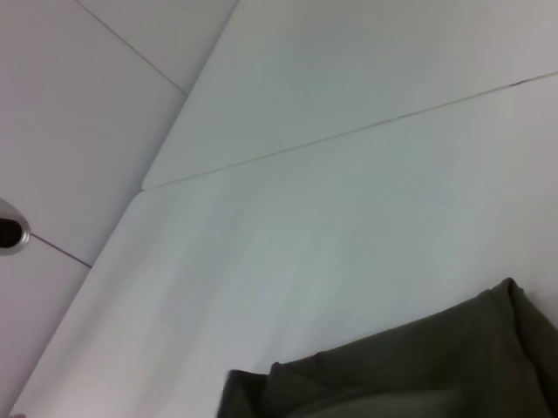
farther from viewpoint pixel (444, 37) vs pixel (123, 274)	Pixel (123, 274).
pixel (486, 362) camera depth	30.4 cm.
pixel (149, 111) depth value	101.9 cm.
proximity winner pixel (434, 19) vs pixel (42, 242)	Pixel (434, 19).
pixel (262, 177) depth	64.7 cm.
